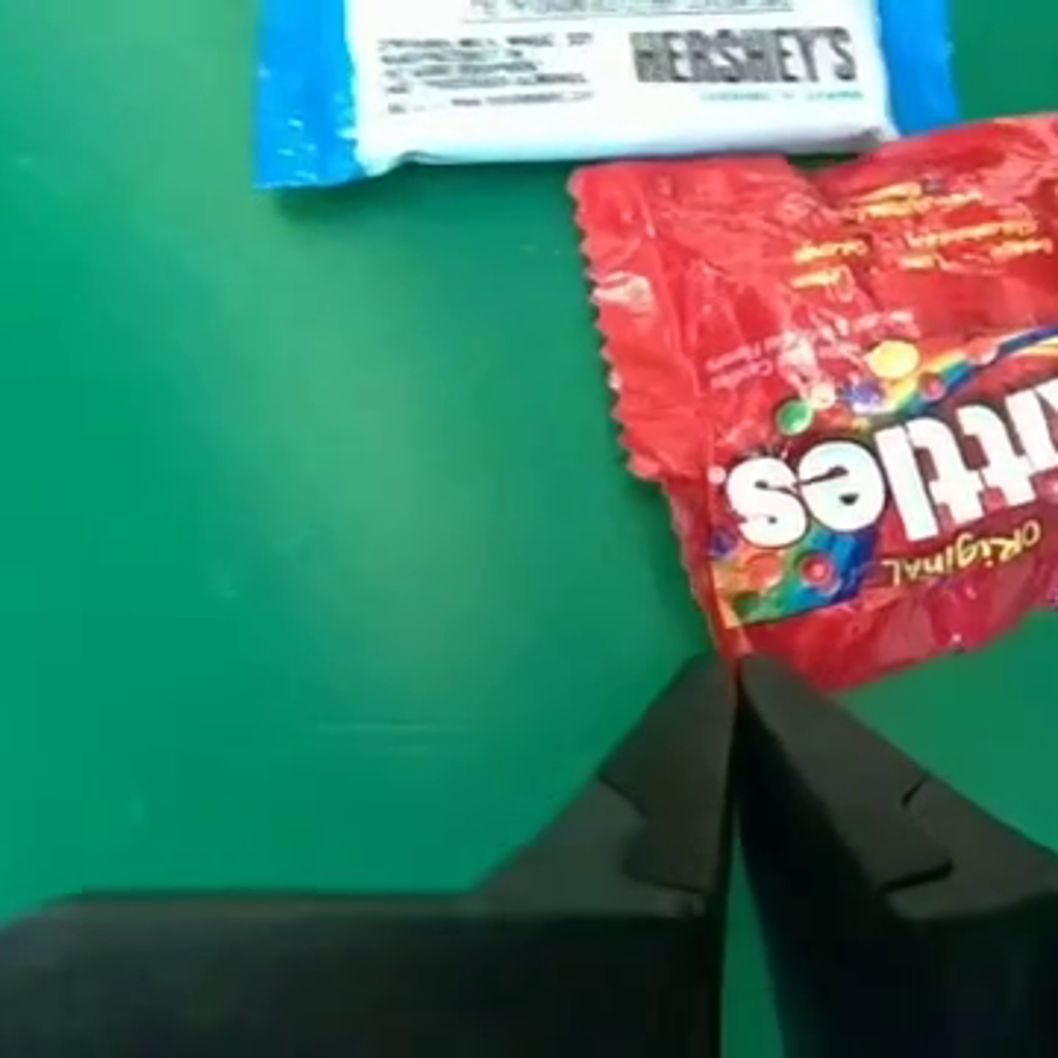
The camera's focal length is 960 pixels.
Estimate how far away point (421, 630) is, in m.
0.110
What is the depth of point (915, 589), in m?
0.114
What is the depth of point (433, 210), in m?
0.124
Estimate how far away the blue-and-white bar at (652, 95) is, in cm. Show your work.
Real size ≈ 9.5 cm
Opposite edges: (257, 95), (956, 95)
Size in the image = 956 - 257 = 699 px
Depth = focal length · real size / size in the image = 960 · 9.5 / 699 = 13.0 cm
